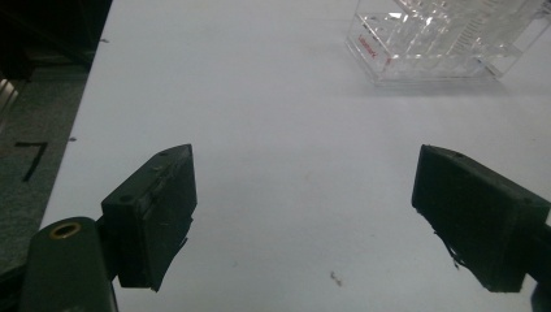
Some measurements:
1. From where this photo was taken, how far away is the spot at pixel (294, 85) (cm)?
25.7 cm
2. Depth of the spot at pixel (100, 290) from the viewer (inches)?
1.8 in
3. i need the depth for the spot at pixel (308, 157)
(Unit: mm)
205 mm
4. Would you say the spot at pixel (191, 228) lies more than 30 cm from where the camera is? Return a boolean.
false
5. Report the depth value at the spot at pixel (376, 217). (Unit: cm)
18.0 cm
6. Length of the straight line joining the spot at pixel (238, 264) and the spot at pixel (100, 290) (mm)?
111 mm
